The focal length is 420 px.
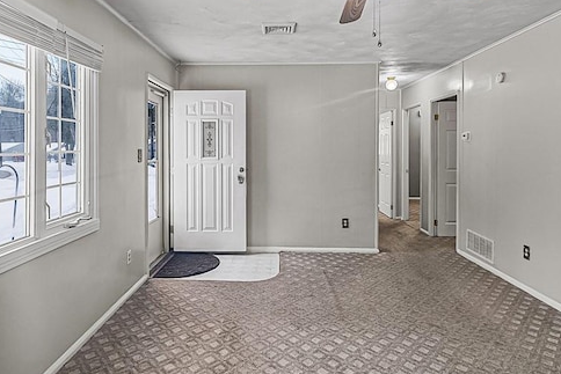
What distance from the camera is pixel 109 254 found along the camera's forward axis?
10.2 ft

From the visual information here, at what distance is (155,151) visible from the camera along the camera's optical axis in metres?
4.86

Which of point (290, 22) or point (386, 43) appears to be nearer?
point (290, 22)

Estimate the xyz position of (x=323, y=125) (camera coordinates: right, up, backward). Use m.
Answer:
(0.52, 0.76, -5.19)

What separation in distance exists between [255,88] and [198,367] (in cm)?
352

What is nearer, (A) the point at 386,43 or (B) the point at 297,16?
(B) the point at 297,16

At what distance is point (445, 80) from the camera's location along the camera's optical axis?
560 cm

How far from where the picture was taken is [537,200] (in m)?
3.75

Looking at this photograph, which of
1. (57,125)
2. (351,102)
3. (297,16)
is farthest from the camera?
(351,102)

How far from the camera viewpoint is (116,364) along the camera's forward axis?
245 centimetres

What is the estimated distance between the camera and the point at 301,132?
5191 mm

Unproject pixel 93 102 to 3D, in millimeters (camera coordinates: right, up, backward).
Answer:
(-1285, 580, -2774)

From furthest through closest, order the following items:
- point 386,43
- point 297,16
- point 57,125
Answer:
point 386,43 → point 297,16 → point 57,125

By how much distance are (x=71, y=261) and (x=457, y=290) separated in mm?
3261

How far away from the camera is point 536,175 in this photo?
375 centimetres

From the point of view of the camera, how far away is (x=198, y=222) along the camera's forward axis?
16.5 feet

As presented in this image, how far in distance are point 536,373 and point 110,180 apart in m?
3.02

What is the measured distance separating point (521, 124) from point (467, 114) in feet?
3.52

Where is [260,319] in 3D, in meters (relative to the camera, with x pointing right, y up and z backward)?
(-0.16, -1.00, -3.19)

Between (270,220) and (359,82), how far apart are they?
2.02 meters

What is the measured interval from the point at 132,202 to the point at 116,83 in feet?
3.37

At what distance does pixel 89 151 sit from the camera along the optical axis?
2.76 m

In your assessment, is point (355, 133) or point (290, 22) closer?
point (290, 22)
